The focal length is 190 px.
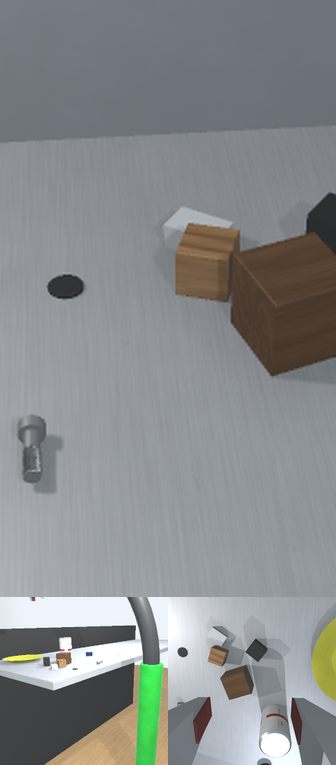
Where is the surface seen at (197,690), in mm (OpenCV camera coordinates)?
(-138, 25, 493)

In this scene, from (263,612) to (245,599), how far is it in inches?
1.84

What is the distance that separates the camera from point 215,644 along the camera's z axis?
44.8 centimetres

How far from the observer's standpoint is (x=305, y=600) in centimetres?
39.8

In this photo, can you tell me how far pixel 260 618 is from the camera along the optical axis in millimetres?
420

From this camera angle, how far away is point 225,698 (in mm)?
492

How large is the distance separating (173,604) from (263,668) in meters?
0.243

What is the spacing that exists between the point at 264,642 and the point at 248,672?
3.07 inches

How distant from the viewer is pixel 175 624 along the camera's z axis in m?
0.442

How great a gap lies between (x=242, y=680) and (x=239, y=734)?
18.6 cm

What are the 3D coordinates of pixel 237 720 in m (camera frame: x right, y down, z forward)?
(-0.039, 0.104, 0.511)

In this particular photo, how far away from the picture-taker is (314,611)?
40.3 centimetres

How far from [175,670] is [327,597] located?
0.384m

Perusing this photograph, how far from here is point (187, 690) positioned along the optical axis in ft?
1.626

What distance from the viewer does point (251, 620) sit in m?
0.422

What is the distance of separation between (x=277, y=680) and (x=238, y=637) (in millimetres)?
136

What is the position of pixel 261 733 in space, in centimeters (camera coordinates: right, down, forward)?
(2.0, 10.7, 38.8)

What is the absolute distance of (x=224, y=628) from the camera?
43.4cm
